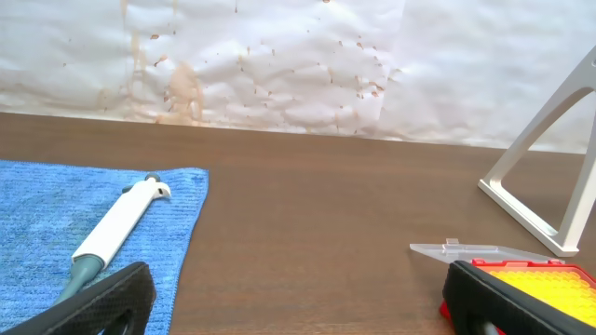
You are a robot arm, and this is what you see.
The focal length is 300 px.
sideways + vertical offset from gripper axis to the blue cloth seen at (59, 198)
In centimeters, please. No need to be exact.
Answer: left: 30, then down: 12
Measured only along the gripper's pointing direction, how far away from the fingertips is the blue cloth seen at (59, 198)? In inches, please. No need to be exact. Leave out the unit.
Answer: 9
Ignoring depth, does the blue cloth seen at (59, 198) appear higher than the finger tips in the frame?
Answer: yes
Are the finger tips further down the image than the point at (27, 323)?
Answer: no
